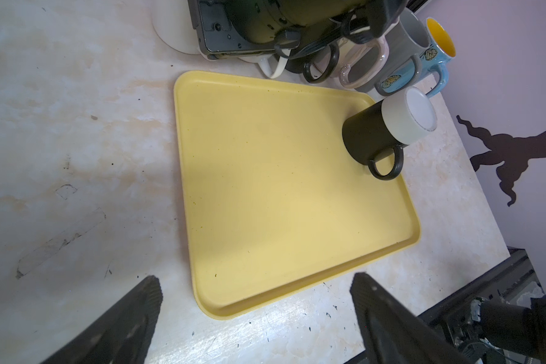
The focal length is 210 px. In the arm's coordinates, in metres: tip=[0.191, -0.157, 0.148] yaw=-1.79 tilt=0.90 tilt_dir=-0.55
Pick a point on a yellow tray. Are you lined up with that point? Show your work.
Yellow tray: pixel (291, 214)
Where the gripper would land if lowered vertically: (203, 271)
Error right in the picture ≈ 0.111 m
Error up in the picture ≈ 0.063 m
Picture right, in the arm's axes = (cos(yaw), sin(yaw)) = (cos(-1.79), sin(-1.79)) = (-0.217, -0.976)
Picture up, in the arm's axes = (-sin(yaw), cos(yaw)) = (0.976, -0.217)
Move = error right * picture right + error up * picture up = 0.111 * (-0.217, -0.976) + 0.063 * (0.976, -0.217) = (0.037, -0.122) m
Goal = tip + move = (0.191, -0.157) + (0.037, -0.122) = (0.228, -0.279) m
Length of the move = sqrt(0.037^2 + (-0.122)^2) = 0.127 m
Lined up (within 0.02 m)? 0.127 >= 0.02, so no
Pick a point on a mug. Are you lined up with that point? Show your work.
Mug: pixel (400, 119)
Where the gripper would land if lowered vertically: (203, 271)
Error right in the picture ≈ 0.237 m
Error up in the picture ≈ 0.175 m
Picture right, in the arm's axes = (cos(yaw), sin(yaw)) = (cos(-1.79), sin(-1.79)) = (-0.217, -0.976)
Picture up, in the arm's axes = (-sin(yaw), cos(yaw)) = (0.976, -0.217)
Move = error right * picture right + error up * picture up = 0.237 * (-0.217, -0.976) + 0.175 * (0.976, -0.217) = (0.119, -0.269) m
Goal = tip + move = (0.191, -0.157) + (0.119, -0.269) = (0.310, -0.426) m
Length of the move = sqrt(0.119^2 + (-0.269)^2) = 0.294 m
Lined up (within 0.02 m)? 0.294 >= 0.02, so no
